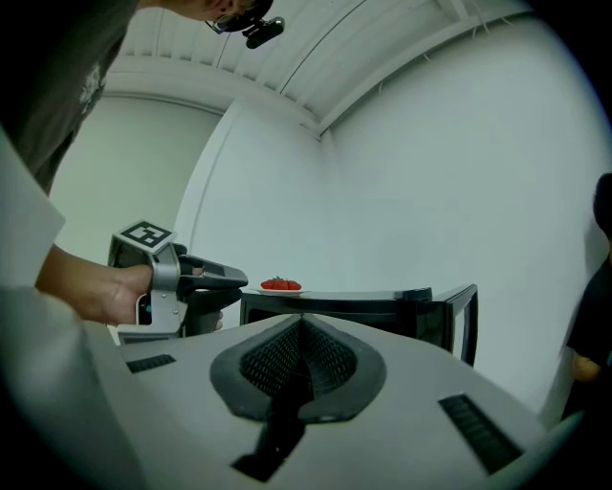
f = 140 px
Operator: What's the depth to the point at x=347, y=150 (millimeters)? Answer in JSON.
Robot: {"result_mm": 1180}
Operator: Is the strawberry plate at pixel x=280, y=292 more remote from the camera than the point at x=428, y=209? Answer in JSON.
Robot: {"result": false}
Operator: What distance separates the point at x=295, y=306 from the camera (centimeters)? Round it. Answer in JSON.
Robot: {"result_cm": 26}
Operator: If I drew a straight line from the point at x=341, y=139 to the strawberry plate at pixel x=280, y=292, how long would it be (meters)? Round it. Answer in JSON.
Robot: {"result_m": 1.55}
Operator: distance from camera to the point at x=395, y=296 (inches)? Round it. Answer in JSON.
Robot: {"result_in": 8}
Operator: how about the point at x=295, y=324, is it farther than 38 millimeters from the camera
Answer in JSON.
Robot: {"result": true}
